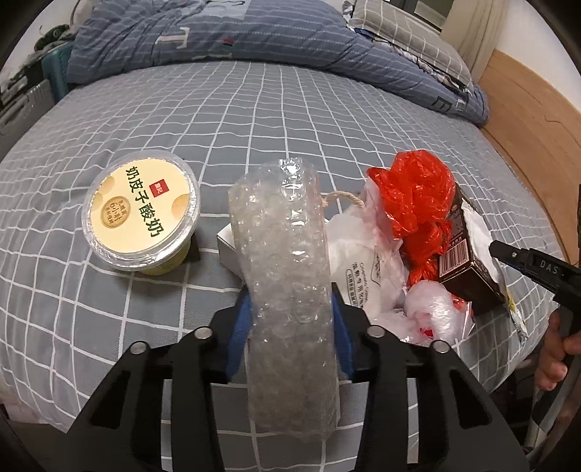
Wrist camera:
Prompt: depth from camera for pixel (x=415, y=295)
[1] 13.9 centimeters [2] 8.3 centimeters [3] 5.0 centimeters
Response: 1

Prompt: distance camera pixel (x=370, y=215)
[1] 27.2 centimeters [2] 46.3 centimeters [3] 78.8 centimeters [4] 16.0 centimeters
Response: 4

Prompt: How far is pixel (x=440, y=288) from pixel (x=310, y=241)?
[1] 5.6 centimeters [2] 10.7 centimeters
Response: 2

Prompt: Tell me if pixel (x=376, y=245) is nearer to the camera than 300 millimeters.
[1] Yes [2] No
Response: 1

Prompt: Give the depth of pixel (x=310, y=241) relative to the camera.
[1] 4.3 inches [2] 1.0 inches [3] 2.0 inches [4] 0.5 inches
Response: 1

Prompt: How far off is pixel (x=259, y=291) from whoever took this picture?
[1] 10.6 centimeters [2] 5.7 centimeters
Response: 1

